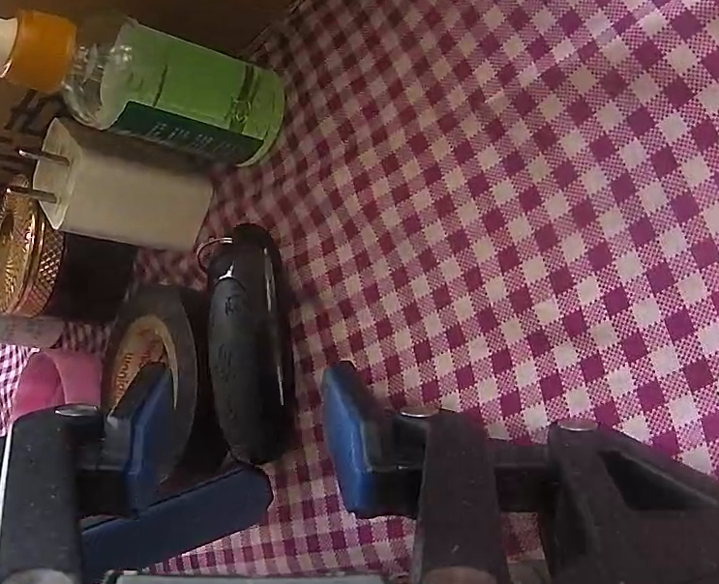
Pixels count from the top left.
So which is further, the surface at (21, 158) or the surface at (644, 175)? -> The surface at (21, 158).
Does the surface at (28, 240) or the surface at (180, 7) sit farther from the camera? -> The surface at (28, 240).
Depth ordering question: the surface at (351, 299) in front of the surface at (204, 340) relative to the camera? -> Yes.
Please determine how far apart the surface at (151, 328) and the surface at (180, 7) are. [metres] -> 0.095 m.
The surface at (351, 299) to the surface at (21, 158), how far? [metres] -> 0.159 m.
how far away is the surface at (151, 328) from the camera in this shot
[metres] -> 0.211 m.
